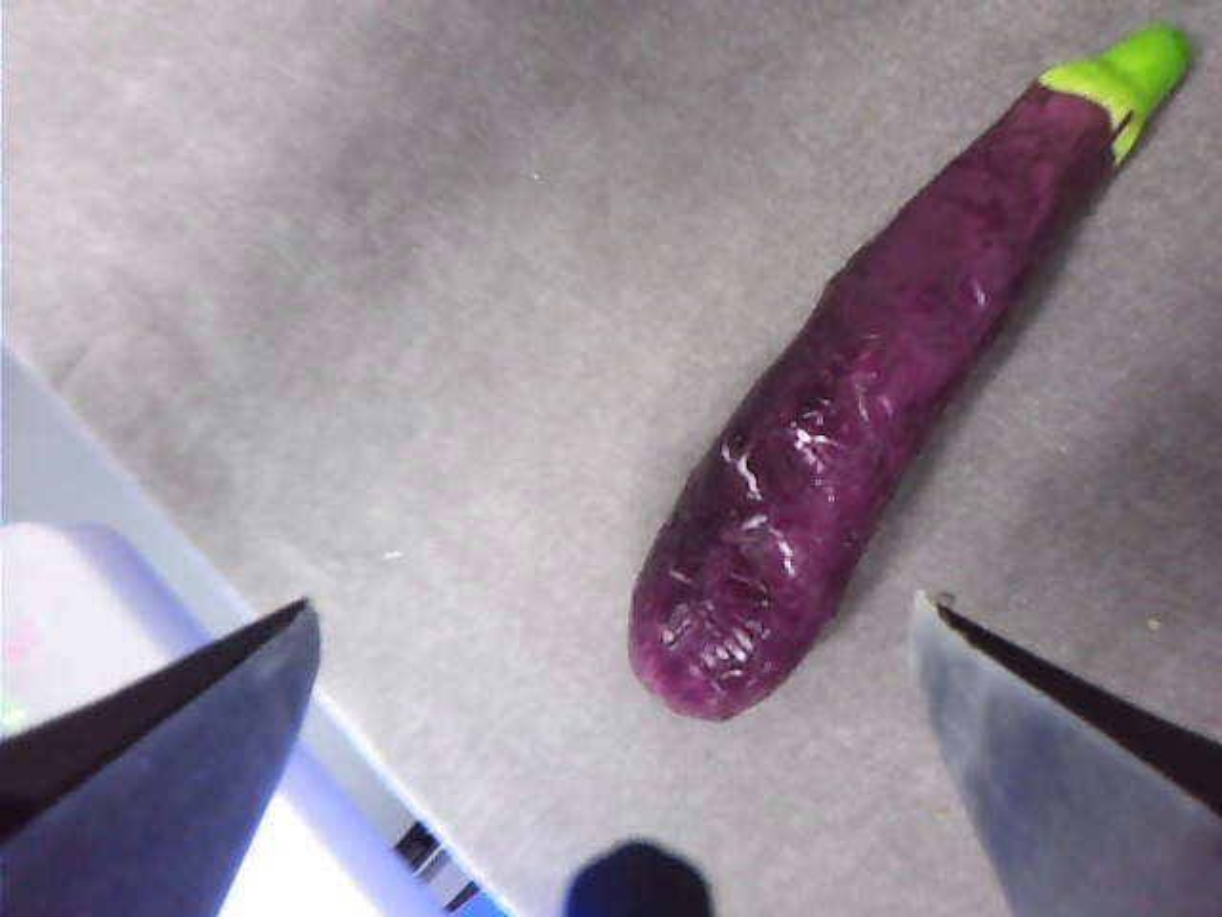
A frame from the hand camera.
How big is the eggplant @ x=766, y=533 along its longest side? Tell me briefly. Around 0.150 meters long.
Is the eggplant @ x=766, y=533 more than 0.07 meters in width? no
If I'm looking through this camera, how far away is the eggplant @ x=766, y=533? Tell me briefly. Around 0.160 meters.
